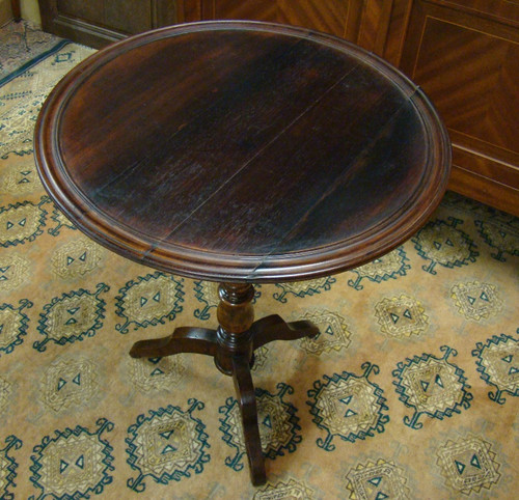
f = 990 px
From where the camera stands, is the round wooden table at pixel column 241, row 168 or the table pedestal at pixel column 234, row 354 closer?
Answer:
round wooden table
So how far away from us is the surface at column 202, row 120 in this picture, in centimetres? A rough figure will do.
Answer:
181
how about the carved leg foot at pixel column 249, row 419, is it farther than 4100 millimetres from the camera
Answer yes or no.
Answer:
no
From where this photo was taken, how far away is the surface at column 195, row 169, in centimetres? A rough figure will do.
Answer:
171
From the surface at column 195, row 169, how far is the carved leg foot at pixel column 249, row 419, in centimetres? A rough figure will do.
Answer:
54
